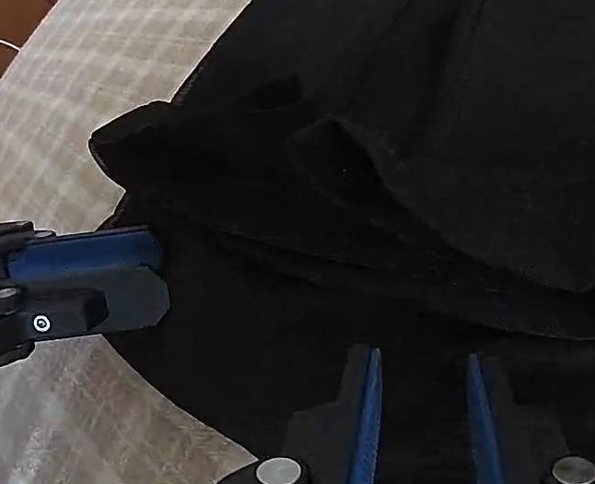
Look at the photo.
What's the distance from my viewpoint to point (351, 205), in cm? -> 15.8 centimeters
From where the camera is, is point (85, 300) the more distant one compared to point (11, 155)? (Y/N) -> N
distance camera point (387, 258)
Give it in cm. -> 15.0 centimeters
